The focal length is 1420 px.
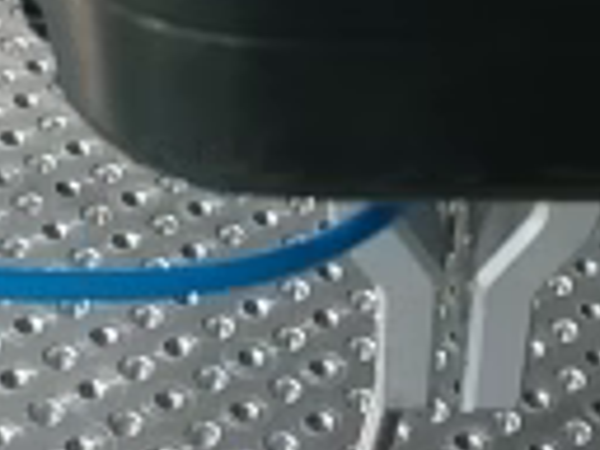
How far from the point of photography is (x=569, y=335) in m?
0.42

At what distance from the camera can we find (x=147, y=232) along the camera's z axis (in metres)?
0.42

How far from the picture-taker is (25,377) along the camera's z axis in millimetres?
370

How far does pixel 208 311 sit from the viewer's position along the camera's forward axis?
15.65 inches

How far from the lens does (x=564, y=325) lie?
0.42 metres
